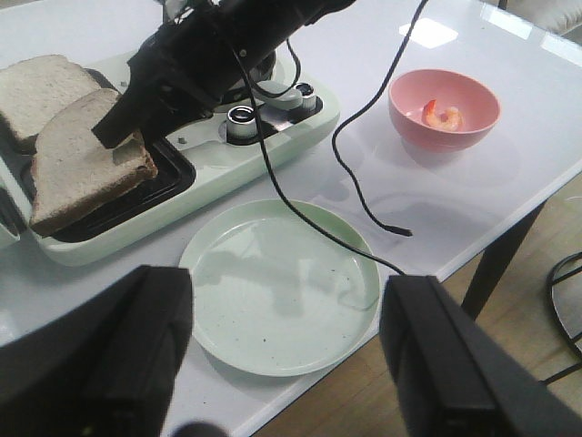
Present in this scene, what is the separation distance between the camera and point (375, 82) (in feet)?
2.19

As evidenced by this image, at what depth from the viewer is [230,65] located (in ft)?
1.15

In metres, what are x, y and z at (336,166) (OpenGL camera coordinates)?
(0.055, 0.039, -0.541)

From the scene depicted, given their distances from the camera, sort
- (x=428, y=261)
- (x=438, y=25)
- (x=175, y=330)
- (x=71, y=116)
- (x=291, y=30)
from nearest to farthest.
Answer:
(x=175, y=330), (x=291, y=30), (x=71, y=116), (x=428, y=261), (x=438, y=25)

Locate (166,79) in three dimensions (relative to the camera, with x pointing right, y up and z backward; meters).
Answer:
(-0.095, 0.090, -0.340)

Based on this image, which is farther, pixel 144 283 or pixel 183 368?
pixel 183 368

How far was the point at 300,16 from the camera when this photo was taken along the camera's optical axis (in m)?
0.34

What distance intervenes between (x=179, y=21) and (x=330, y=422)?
3.265ft

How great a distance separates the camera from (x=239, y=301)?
1.314 feet

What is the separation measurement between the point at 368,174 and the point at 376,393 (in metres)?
0.79

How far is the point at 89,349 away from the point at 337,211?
423mm

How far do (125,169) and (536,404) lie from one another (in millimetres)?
349

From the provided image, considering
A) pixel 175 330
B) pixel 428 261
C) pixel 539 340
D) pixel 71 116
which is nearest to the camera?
pixel 175 330

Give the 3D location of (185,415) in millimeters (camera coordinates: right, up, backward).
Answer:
(-81, -164, -339)

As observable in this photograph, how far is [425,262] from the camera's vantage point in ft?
1.48

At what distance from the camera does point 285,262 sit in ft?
1.42

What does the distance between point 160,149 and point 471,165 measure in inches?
14.57

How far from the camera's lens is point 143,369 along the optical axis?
0.08 m

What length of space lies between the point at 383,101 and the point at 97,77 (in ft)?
1.23

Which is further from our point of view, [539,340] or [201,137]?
[539,340]

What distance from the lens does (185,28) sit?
0.34m

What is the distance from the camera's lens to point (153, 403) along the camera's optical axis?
0.08 meters
